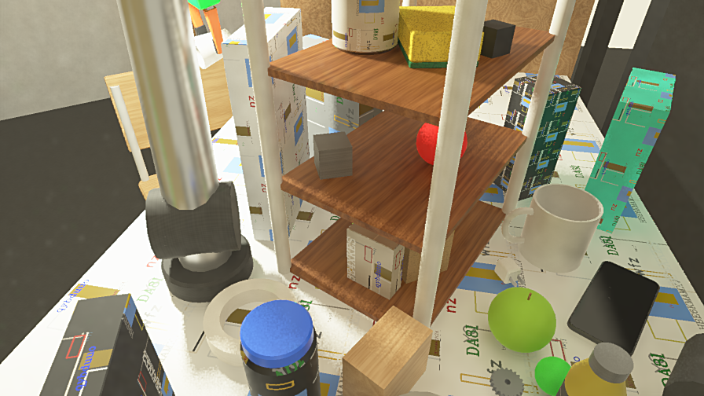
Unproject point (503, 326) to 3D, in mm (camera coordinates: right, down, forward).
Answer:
(169, 143, 482)

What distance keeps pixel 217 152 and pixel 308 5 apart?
0.618 m

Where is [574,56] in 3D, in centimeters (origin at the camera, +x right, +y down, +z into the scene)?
(62.1, -39.3, 120.5)

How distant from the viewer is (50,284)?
1788 millimetres

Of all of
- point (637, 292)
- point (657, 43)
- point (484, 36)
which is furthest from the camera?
point (657, 43)

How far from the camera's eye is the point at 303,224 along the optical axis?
695mm

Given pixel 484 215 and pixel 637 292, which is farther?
pixel 484 215

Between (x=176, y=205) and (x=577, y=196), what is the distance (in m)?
0.545

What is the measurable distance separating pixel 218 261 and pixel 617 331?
19.85 inches

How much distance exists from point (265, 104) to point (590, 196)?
0.462 meters

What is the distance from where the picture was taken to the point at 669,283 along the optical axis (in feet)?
1.960

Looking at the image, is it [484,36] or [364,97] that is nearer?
[364,97]

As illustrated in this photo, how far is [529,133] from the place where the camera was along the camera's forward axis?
24.39 inches

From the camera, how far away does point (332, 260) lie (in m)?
0.618

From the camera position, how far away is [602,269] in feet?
1.987

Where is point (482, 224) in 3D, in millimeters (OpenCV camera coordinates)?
(206, 42, 685)

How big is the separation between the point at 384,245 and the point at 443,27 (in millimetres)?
247

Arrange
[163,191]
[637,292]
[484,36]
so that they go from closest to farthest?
[484,36] < [163,191] < [637,292]

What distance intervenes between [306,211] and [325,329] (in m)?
0.239

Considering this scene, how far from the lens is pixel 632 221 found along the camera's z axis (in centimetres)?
70.5

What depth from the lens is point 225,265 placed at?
22.47 inches

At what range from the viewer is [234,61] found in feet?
1.640

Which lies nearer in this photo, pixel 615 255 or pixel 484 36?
pixel 484 36
